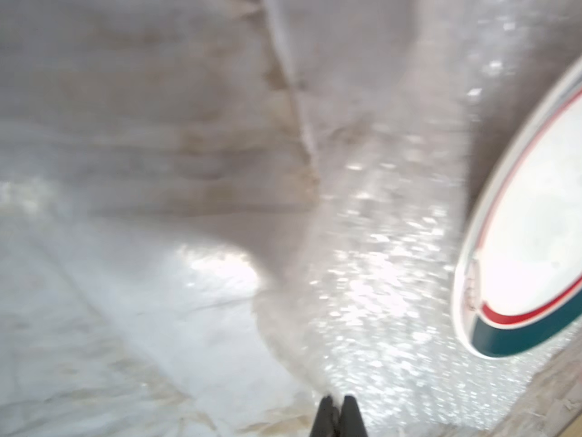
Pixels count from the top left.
### Range to the spot at (264, 163)?
3.9 inches.

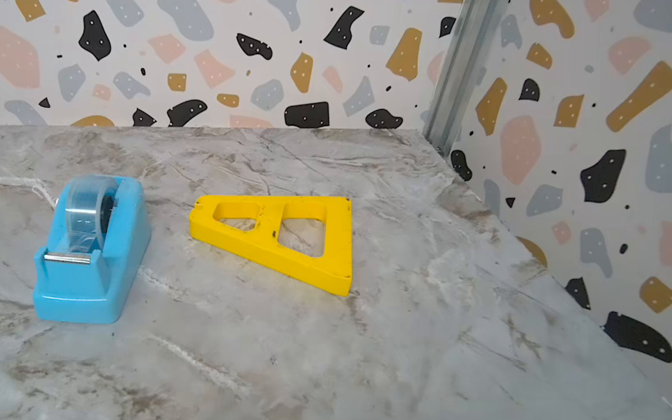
### Range to the spot at (577, 343)?
11.4 inches.

